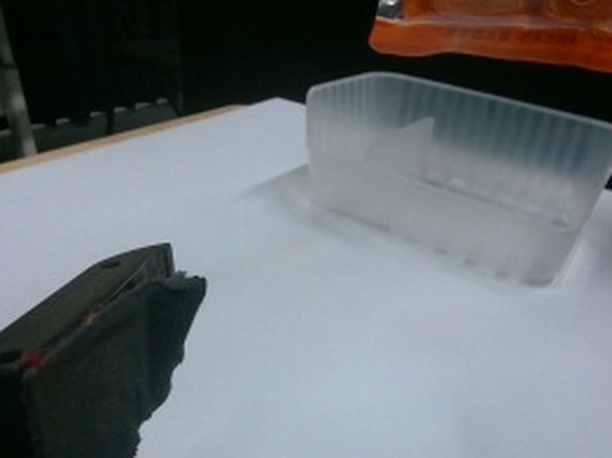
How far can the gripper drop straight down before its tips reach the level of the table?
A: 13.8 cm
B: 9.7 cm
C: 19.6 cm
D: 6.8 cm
A
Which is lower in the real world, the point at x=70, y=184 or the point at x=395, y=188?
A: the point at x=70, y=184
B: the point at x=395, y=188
A
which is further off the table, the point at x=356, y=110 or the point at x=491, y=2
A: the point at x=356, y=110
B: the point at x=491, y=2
B
